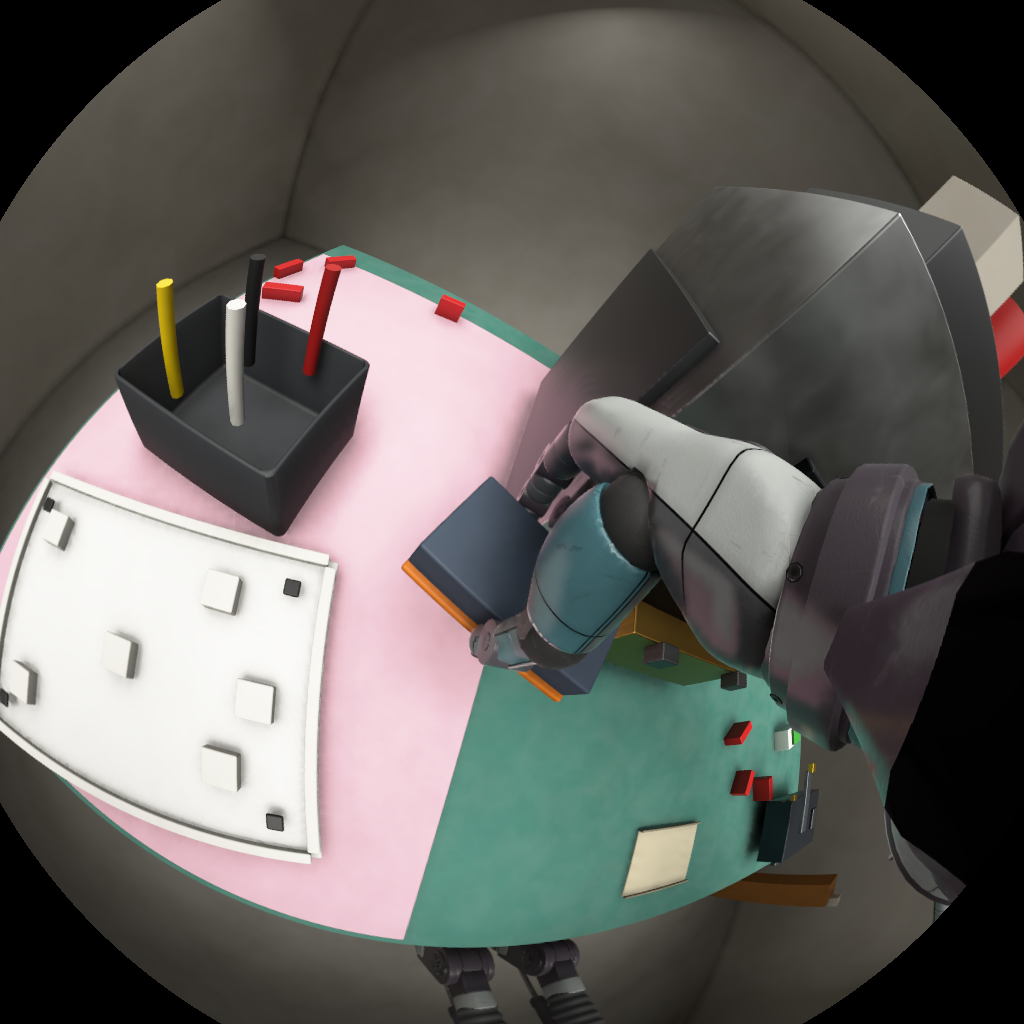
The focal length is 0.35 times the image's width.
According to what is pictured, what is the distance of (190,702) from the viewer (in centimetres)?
18.7

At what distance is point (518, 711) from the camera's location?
352 millimetres

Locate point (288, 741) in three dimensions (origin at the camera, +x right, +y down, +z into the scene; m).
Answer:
(-0.196, 0.201, 0.221)

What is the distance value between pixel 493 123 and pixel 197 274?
1.824 m

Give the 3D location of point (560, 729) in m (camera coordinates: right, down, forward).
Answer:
(0.057, 0.257, 0.362)

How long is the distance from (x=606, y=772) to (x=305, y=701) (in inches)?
14.26

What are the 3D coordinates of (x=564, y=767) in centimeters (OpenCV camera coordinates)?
(6.2, 30.0, 33.9)

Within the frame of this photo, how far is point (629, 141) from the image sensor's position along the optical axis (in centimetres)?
97.4

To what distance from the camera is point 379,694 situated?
11.50 inches

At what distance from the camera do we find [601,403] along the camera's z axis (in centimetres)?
13.6

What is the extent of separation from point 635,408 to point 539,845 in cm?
44.2

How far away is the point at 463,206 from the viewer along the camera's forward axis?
1.437 m

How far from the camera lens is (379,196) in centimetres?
140.5

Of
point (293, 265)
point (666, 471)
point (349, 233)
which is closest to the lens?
point (666, 471)

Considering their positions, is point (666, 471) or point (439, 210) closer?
point (666, 471)

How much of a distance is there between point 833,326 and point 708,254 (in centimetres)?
17.7

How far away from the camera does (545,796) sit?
1.020ft

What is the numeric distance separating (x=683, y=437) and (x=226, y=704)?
37.1cm

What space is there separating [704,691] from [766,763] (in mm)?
330

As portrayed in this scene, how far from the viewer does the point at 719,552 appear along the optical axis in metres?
0.066

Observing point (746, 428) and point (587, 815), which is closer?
point (746, 428)

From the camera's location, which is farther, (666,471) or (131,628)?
(131,628)

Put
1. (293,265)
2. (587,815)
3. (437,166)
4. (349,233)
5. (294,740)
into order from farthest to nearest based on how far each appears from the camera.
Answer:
(349,233)
(437,166)
(293,265)
(587,815)
(294,740)
